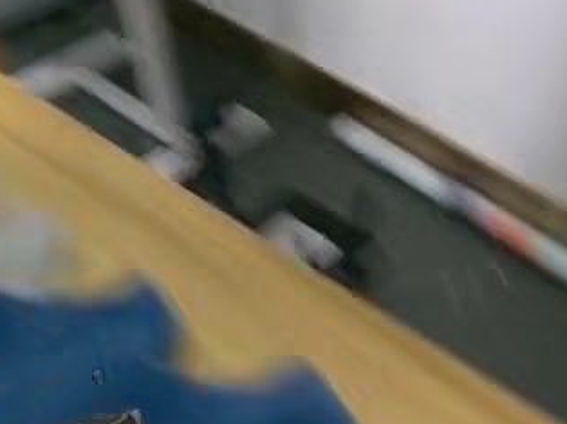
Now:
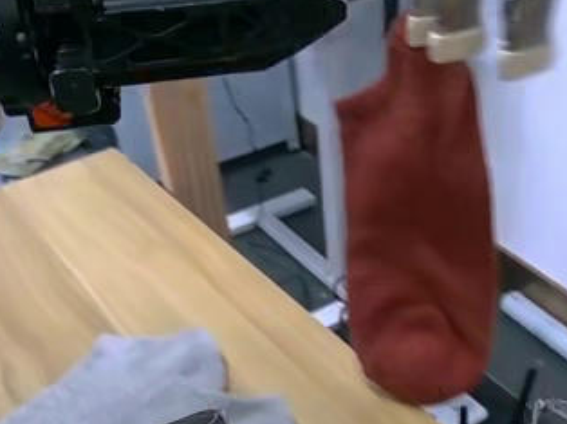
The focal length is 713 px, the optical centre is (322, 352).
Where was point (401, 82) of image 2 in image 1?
out of view
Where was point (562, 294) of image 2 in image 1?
[388, 111]
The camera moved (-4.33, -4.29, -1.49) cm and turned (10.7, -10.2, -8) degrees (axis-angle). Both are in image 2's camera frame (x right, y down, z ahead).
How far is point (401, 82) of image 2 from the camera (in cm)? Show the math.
Same point in image 1: out of view, so can't triangulate
Depth by eye ≈ 29.0 cm
